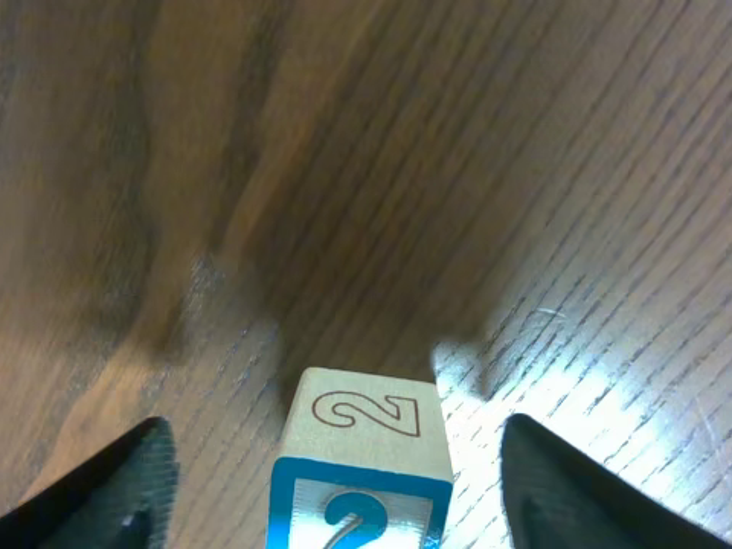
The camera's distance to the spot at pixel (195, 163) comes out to 9.7 cm.
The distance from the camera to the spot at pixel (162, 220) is 10.1 cm.
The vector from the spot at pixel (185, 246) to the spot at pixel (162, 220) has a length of 0.7 cm.
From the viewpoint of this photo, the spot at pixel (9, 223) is 10.3 cm away.
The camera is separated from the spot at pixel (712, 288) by 10.1 cm.
